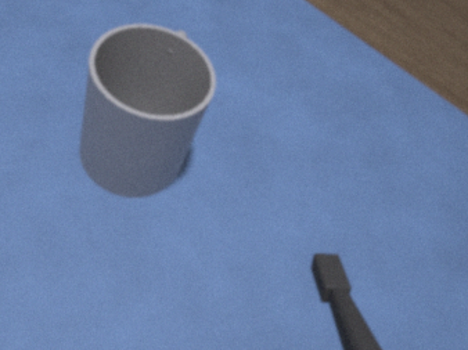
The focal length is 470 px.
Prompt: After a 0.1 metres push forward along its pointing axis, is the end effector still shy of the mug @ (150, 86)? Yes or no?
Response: Yes.

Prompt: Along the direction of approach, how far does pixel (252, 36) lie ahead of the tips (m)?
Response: About 0.398 metres.

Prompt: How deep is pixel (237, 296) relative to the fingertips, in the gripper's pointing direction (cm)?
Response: About 13.5 centimetres.

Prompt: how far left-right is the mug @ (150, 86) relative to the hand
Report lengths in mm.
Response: 22 millimetres to the left.

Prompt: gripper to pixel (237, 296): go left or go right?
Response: Right.

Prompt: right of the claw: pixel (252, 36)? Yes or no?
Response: Yes.

